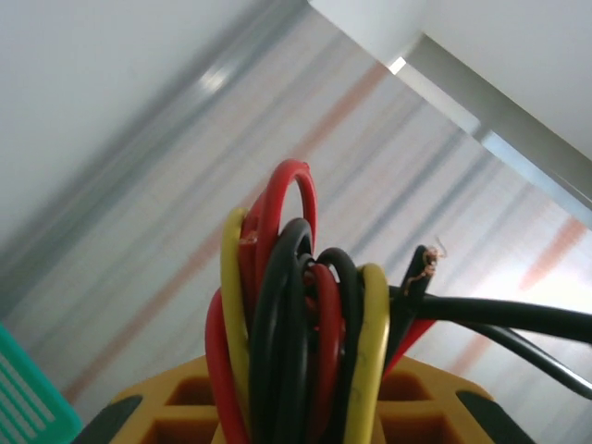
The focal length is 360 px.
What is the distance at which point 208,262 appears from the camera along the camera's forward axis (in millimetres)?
745

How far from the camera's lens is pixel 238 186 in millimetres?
768

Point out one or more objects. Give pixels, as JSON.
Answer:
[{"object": "cables", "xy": [296, 305]}]

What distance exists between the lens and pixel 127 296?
737mm

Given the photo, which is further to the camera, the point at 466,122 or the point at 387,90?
the point at 466,122

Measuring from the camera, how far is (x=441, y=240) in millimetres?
739

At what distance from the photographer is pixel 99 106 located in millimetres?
681

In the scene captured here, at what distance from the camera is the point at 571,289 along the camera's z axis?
2.344 feet

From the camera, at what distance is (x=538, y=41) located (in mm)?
1198

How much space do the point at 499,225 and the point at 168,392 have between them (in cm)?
81.2

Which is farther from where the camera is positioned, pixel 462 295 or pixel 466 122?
pixel 466 122

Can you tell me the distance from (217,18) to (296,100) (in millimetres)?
235

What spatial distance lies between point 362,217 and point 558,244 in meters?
0.40

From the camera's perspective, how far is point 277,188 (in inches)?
3.01

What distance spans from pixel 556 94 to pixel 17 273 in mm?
1820

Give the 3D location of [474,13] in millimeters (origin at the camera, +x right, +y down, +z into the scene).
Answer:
(642, -728, 1258)

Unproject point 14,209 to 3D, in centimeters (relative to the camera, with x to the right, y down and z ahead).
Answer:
(-54.7, -2.0, 70.1)

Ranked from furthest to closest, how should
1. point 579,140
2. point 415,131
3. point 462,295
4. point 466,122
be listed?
point 466,122 > point 579,140 > point 415,131 > point 462,295
